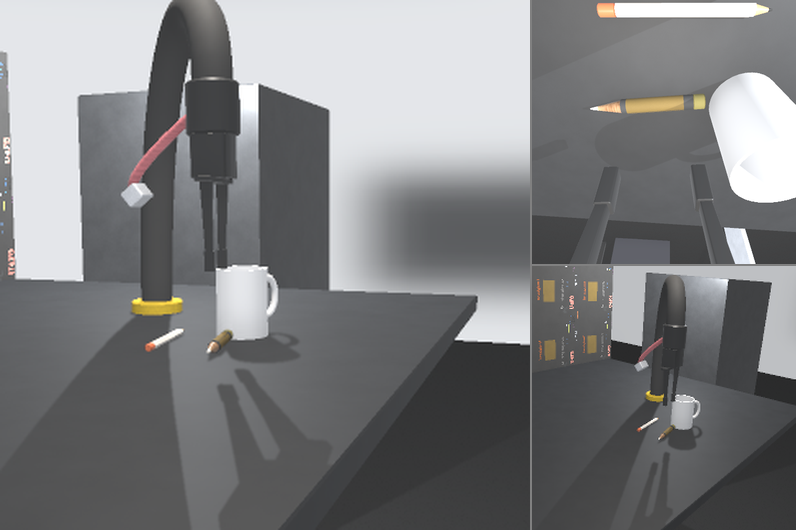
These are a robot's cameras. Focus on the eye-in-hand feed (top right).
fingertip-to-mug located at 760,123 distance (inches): 3.2
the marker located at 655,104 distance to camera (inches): 8.1
